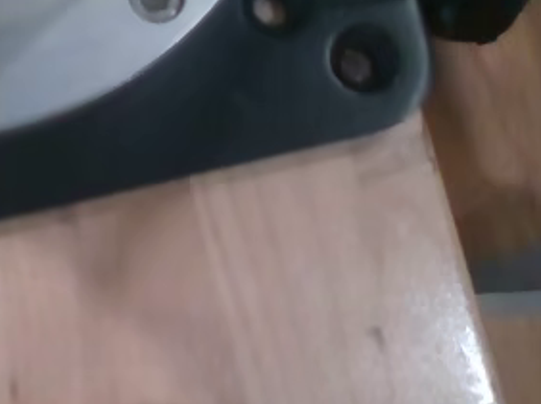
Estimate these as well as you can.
Q1. Am I right that the spot at pixel (85, 35) is closer to the camera than the spot at pixel (513, 370), or not?
A1. Yes

Q2. How much farther than the spot at pixel (223, 64) is the spot at pixel (461, 200) from the camera (cm)?
A2. 85.3 centimetres

Q3. Please compare the spot at pixel (484, 159) and the spot at pixel (179, 150) and say which is nearer to the camera.
A3. The spot at pixel (179, 150)

